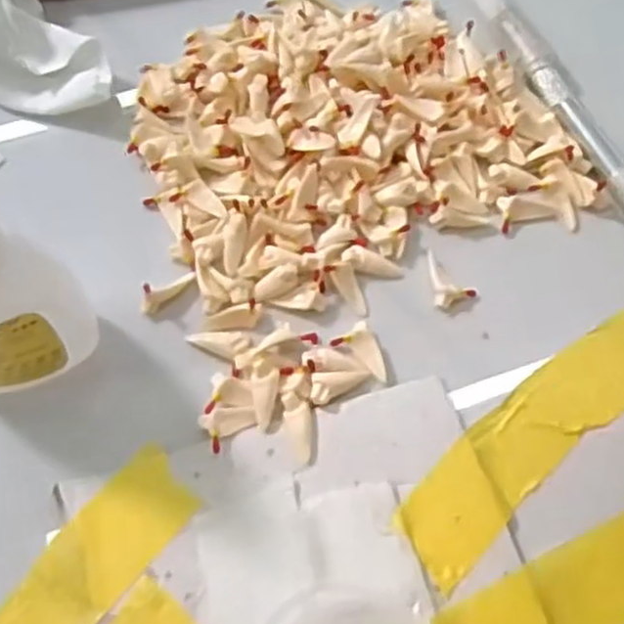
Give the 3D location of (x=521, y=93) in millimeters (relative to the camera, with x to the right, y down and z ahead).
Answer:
(62, -65, 228)

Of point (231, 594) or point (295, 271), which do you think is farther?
point (295, 271)

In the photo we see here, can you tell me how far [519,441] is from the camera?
0.618ft

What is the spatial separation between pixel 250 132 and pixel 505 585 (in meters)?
0.129

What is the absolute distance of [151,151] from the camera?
0.208 m

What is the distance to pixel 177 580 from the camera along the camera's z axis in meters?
0.167

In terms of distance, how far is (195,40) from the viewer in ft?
0.751

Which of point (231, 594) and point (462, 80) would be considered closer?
point (231, 594)

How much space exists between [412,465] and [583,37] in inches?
5.92

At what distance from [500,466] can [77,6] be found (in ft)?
0.614

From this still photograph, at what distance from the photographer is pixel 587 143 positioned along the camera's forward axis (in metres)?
0.220

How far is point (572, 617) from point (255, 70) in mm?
161

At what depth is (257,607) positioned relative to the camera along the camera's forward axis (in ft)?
0.539

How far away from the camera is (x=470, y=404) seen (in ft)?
0.628

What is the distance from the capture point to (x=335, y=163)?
20.8cm

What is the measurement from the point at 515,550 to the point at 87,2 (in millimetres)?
202

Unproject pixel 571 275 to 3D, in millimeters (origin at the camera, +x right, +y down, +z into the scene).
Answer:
(69, -10, 209)

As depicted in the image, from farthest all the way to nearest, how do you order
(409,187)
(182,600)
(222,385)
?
1. (409,187)
2. (222,385)
3. (182,600)

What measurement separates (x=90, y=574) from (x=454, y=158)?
0.467 feet

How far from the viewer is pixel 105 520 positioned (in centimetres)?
17.1

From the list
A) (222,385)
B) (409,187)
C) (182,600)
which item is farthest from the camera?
(409,187)

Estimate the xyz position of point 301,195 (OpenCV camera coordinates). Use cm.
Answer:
(-0.3, -3.2, 20.5)

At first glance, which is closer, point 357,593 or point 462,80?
point 357,593
